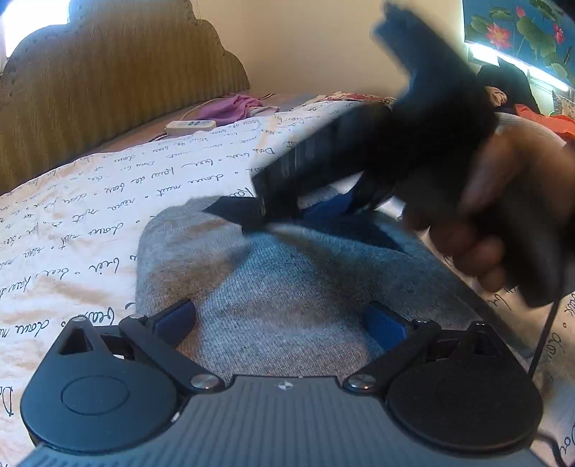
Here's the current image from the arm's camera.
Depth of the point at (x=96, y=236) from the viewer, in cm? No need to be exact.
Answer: 25 cm.
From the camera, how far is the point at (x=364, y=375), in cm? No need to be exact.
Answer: 6 cm.
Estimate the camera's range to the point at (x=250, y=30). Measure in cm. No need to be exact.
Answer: 161 cm.
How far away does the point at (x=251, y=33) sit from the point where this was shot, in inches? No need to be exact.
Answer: 64 in.
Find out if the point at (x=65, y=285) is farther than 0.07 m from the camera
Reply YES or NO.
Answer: YES.
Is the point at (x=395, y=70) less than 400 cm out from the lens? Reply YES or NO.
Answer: YES.
